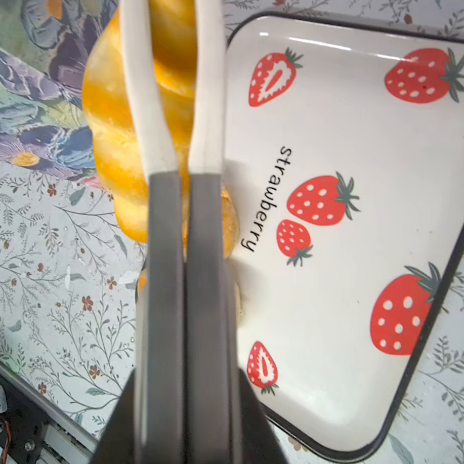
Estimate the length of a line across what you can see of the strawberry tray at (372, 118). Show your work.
Real size ≈ 36.4 cm
Edges: (321, 455), (381, 30)
Size in the image = sqrt((381 - 321)^2 + (455 - 30)^2) = 429 px
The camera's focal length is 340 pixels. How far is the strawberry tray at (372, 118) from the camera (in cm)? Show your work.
Depth = focal length * real size / size in the image = 340 * 36.4 / 429 = 28.8 cm
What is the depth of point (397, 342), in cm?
28.7
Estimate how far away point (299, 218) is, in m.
0.338
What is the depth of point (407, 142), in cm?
30.5
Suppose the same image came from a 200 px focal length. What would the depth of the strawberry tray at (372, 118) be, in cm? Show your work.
Depth = focal length * real size / size in the image = 200 * 36.4 / 429 = 17.0 cm
